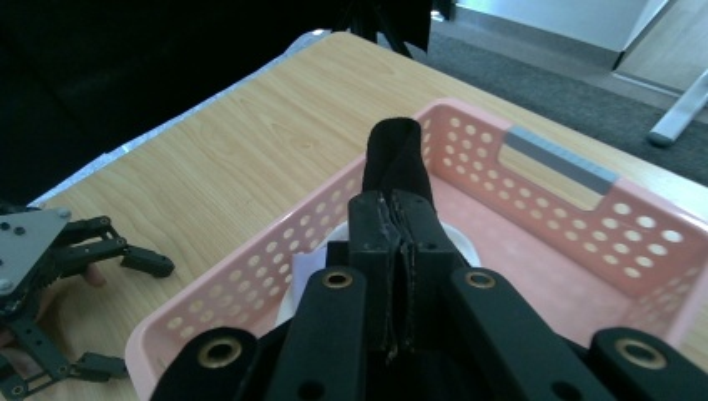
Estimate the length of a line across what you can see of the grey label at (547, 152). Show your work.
True size ≈ 7.6 cm
Edges: (508, 133), (609, 184)
Size in the image = √((609 - 508)² + (184 - 133)²) = 113 px
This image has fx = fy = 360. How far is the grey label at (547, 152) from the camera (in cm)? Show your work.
Distance from the camera = focal length × true size / size in the image = 360 × 7.6 / 113 = 24.2 cm
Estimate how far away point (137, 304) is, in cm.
31.2
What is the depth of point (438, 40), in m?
1.641
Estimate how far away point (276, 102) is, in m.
0.463
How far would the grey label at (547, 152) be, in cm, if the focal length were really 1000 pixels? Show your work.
Distance from the camera = focal length × true size / size in the image = 1000 × 7.6 / 113 = 67.3 cm
